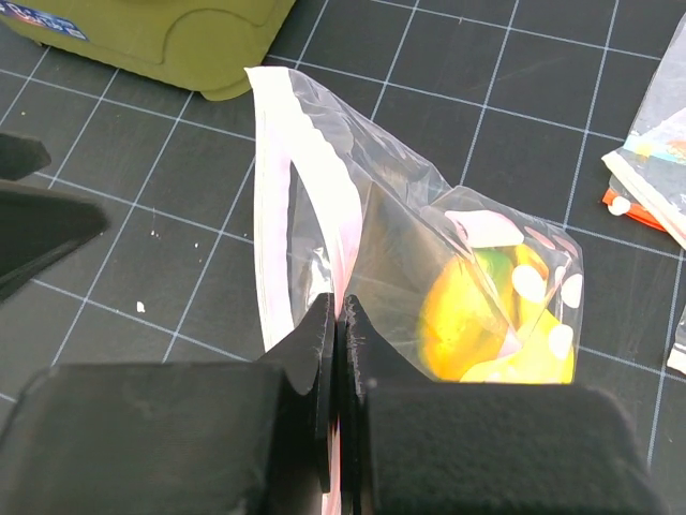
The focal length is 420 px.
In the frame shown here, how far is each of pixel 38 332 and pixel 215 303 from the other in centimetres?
18.1

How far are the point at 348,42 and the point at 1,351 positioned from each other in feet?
1.59

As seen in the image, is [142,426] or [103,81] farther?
[103,81]

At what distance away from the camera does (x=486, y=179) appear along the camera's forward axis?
1.363ft

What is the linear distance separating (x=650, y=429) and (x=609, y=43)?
548 millimetres

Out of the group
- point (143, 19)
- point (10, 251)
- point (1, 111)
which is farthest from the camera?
point (1, 111)

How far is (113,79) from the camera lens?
19.24 inches

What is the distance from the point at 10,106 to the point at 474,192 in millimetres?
540

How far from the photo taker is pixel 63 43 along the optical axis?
0.45 metres

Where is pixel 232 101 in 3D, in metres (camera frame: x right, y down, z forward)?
(-0.126, -0.173, 0.466)

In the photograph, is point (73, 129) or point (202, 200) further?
point (73, 129)

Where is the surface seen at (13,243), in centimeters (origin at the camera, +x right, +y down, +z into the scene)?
(-10.6, -0.4, 13.3)

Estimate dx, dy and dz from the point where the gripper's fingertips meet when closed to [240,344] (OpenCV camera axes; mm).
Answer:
(-94, 64, 240)

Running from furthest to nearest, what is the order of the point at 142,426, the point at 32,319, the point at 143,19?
the point at 32,319
the point at 143,19
the point at 142,426

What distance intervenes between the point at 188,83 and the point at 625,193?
444 mm

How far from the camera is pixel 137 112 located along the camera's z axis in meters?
0.47

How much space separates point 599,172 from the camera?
1.336ft

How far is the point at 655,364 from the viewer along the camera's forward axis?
355 millimetres

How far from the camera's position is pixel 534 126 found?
1.402 feet

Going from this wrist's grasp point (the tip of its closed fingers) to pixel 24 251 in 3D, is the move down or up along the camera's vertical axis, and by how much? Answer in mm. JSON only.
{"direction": "up", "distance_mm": 20}

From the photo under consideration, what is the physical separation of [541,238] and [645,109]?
0.18m

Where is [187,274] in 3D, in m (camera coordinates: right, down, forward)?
(-0.155, 0.017, 0.413)

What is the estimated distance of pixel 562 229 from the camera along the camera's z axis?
0.39 meters

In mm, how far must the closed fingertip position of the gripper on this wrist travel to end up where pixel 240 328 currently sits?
266

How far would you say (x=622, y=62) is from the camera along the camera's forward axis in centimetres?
44.0

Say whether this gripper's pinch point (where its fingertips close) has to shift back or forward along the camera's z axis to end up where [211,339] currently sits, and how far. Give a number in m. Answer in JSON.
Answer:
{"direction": "forward", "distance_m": 0.243}

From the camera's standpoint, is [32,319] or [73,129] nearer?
[32,319]
